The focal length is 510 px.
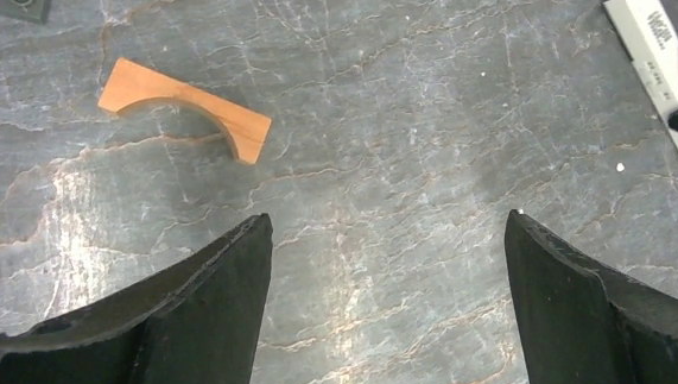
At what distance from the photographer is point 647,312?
0.077 metres

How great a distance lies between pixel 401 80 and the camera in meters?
0.310

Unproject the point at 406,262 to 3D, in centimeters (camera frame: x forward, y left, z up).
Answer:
(31.3, -4.2, -4.3)

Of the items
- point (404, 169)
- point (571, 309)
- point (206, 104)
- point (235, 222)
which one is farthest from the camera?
point (404, 169)

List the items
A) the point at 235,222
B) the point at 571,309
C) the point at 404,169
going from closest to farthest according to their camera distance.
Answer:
the point at 571,309, the point at 235,222, the point at 404,169

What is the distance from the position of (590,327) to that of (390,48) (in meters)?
0.250

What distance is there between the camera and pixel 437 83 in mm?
318

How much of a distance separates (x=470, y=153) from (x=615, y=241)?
0.141 metres

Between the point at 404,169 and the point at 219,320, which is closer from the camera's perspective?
the point at 219,320

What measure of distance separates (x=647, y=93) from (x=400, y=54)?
21.4cm

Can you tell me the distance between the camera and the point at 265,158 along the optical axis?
287mm

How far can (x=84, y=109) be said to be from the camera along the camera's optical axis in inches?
10.29

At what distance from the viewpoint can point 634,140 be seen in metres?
0.368

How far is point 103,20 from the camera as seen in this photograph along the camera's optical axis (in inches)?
10.33

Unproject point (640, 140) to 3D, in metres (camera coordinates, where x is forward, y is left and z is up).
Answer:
(0.370, -0.234, 0.039)

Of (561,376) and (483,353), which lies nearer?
(561,376)

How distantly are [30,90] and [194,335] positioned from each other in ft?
0.697

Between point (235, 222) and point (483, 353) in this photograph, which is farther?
point (483, 353)

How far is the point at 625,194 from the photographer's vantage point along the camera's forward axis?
36.6 cm

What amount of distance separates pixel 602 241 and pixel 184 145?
11.53 inches

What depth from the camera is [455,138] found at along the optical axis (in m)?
0.322

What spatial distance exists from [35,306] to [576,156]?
335 millimetres

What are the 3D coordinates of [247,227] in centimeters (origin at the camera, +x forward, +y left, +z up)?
(13.7, 2.3, -0.9)
